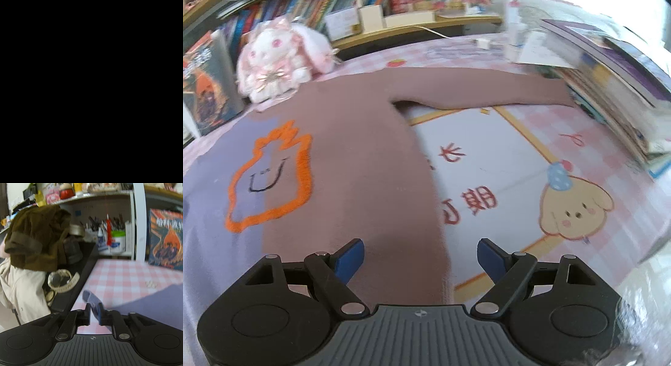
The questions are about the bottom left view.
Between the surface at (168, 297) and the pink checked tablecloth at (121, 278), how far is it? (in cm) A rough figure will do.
16 cm

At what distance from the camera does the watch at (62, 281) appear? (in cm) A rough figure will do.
31 cm

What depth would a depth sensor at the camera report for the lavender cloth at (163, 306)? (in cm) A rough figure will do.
21 cm

